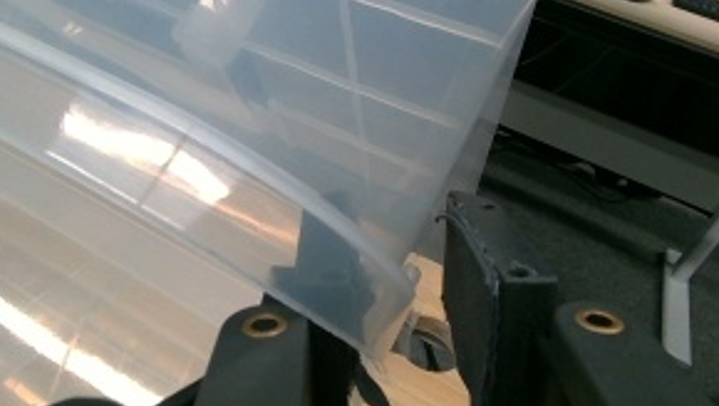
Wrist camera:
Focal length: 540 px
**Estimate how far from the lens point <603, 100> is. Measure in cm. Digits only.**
171.8

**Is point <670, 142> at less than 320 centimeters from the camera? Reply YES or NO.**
YES

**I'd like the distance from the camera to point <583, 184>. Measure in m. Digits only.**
1.938

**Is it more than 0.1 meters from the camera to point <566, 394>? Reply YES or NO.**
NO

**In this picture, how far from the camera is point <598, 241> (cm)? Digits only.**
167.8

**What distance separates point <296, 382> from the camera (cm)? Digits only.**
6.1

